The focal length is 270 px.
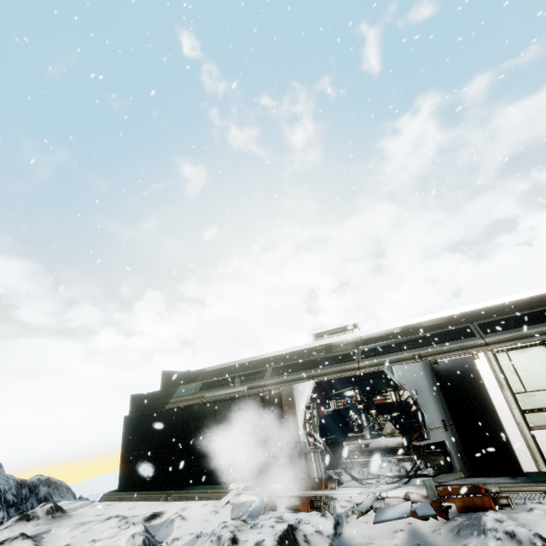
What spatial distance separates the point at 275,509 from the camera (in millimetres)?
6926

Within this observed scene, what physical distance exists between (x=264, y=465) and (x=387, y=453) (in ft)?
20.8

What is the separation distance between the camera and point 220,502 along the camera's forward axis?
8.02 metres

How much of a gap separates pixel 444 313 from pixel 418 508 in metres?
7.08

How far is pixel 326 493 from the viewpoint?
728 centimetres

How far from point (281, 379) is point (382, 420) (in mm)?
8446

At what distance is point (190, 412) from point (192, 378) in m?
3.79

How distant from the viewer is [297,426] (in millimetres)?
8523

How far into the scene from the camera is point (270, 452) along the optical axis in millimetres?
9195

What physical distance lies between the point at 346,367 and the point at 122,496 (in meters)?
9.75

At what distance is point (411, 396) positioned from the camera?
7.30m

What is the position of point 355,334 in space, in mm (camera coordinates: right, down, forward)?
(3595, 2701, 11922)

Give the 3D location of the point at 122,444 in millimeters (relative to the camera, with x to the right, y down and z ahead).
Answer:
(-6614, 7514, 11992)

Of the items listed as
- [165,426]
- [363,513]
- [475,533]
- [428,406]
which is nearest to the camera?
[475,533]

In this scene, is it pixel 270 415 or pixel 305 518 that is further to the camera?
pixel 270 415

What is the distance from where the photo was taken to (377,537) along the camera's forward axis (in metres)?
5.38

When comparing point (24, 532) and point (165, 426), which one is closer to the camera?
point (24, 532)

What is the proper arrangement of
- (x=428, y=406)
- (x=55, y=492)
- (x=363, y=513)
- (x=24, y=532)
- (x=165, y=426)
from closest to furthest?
1. (x=363, y=513)
2. (x=428, y=406)
3. (x=24, y=532)
4. (x=165, y=426)
5. (x=55, y=492)

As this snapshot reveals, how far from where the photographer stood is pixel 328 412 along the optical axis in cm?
1748

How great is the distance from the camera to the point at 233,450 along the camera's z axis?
9.56 metres

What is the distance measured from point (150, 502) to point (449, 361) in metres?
10.9

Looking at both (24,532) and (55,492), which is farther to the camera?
(55,492)

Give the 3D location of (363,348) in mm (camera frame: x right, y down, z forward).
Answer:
(3396, 2822, 10203)
